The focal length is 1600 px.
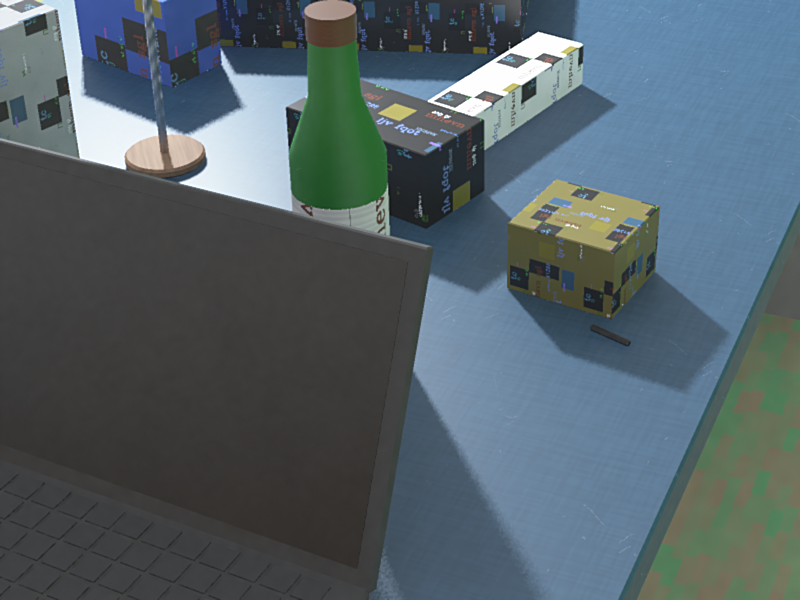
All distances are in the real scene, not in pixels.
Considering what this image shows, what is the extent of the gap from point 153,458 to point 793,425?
1.231m

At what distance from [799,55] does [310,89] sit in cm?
62.2

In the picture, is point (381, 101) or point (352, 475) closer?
point (352, 475)

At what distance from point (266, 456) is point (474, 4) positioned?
663mm

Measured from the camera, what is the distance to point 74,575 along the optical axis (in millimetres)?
848

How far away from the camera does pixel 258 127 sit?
1.315 metres

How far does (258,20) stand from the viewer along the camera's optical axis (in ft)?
4.712

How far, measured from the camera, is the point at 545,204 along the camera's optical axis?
1089 millimetres

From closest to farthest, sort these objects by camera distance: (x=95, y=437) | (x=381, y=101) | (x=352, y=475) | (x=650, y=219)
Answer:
(x=352, y=475) → (x=95, y=437) → (x=650, y=219) → (x=381, y=101)

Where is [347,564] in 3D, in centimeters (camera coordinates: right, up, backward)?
(-2.7, -13.8, -83.6)

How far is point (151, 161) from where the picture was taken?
1.252m

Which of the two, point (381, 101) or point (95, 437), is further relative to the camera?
point (381, 101)

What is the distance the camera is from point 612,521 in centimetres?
89.2

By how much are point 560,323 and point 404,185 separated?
0.176m

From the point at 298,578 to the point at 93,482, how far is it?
0.467 feet

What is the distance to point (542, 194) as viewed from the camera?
3.611 ft

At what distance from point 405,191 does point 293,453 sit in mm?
364

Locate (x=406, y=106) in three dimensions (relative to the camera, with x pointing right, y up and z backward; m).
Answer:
(0.005, 0.146, -1.202)

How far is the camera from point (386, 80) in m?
1.386

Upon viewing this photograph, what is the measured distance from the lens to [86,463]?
905mm

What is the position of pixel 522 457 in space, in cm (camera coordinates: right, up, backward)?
(7.2, -9.3, -94.2)

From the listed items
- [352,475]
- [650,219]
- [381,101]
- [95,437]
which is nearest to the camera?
[352,475]
